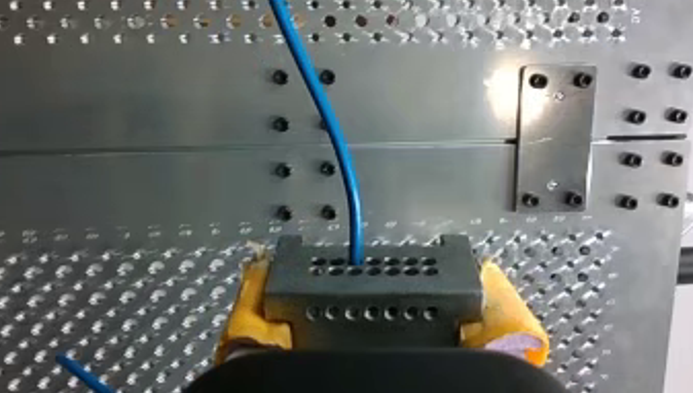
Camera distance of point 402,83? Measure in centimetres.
40.8 cm, roughly.
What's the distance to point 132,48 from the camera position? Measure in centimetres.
That's 39.3 cm.
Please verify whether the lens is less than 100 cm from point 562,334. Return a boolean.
true
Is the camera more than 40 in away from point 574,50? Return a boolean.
false
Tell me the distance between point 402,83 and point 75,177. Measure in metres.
They're about 0.221 m apart.
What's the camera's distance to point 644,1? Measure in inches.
It's roughly 16.0 in from the lens.
